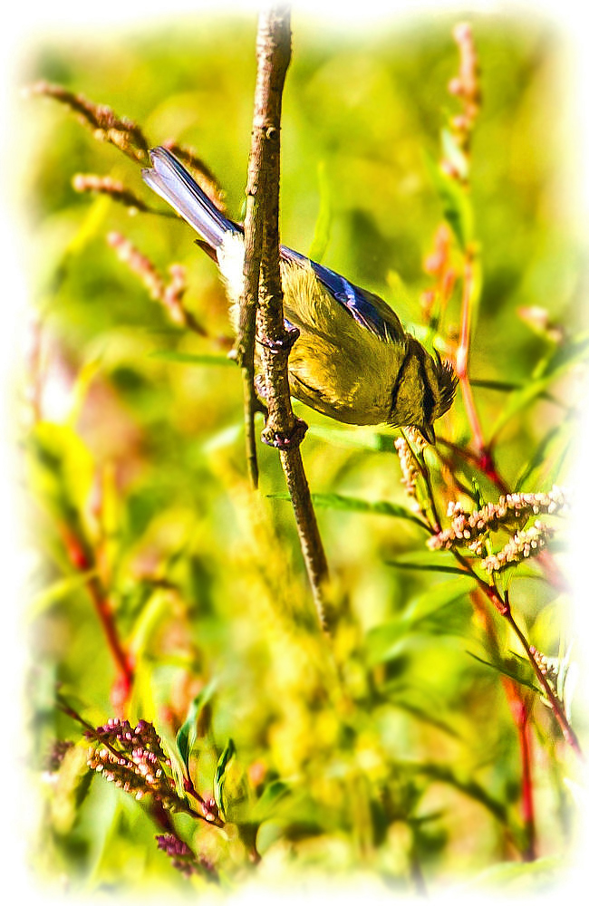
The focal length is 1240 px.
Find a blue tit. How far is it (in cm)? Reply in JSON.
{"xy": [327, 321], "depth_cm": 41.5}
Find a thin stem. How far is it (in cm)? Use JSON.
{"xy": [527, 650], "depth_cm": 35.3}
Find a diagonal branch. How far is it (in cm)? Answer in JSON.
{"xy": [269, 295], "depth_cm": 34.4}
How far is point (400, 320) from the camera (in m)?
0.395
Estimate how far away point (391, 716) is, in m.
0.446
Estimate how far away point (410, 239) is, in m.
0.512
